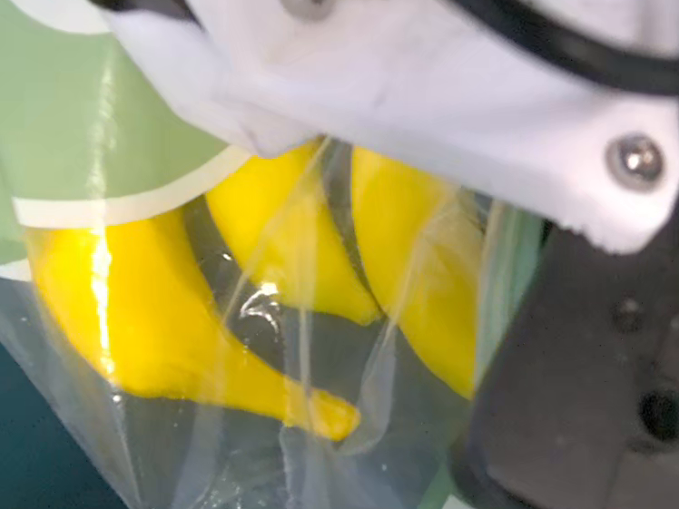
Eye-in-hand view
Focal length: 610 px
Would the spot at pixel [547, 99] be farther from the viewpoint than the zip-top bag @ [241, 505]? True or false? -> false
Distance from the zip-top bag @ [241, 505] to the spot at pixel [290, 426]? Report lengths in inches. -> 0.9 inches
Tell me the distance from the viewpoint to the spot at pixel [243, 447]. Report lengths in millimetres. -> 168 millimetres
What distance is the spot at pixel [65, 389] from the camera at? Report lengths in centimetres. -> 18.8 centimetres
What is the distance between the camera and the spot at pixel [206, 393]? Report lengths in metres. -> 0.167 metres
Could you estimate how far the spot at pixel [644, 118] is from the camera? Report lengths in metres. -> 0.059 metres
